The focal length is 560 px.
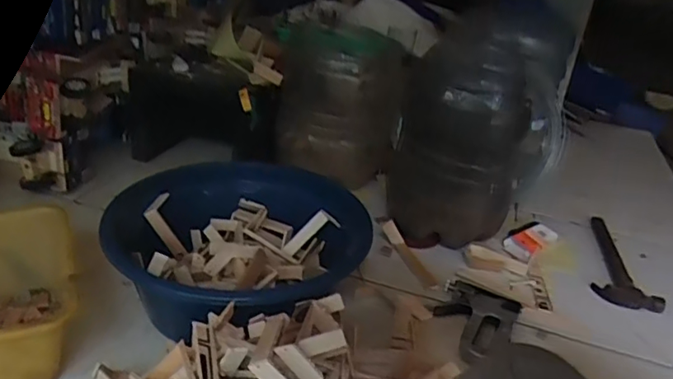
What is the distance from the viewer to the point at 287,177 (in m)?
0.854

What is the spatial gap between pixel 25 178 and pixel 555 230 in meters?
0.973

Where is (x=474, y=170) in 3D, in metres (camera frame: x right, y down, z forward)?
(0.219, -0.031, 0.887)

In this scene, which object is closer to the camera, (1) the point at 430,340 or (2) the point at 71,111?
(1) the point at 430,340

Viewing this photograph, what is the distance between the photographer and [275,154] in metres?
1.079

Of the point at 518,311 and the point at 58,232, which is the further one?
the point at 518,311

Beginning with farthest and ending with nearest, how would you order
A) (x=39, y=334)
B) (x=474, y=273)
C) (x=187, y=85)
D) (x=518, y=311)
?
(x=187, y=85) → (x=474, y=273) → (x=518, y=311) → (x=39, y=334)

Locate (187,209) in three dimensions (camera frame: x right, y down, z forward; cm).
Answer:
(-22.5, 3.1, 84.5)

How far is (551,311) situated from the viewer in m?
0.867

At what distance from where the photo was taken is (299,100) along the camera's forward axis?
0.992 metres

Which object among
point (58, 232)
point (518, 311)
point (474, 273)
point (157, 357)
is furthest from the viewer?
point (474, 273)

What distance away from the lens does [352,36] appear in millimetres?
1096

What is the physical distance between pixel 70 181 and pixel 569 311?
874 mm

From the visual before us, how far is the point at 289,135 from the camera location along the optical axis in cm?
103.6

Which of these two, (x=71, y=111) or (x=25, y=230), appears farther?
(x=71, y=111)

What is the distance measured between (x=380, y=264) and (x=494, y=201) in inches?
8.36

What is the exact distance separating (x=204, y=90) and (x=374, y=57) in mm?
316

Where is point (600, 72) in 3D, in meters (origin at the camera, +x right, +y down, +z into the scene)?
(0.725, -0.321, 1.541)

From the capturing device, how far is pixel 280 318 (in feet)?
1.905

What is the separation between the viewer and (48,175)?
3.224 feet

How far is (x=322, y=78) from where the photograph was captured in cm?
100.5

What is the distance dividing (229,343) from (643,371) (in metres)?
0.592
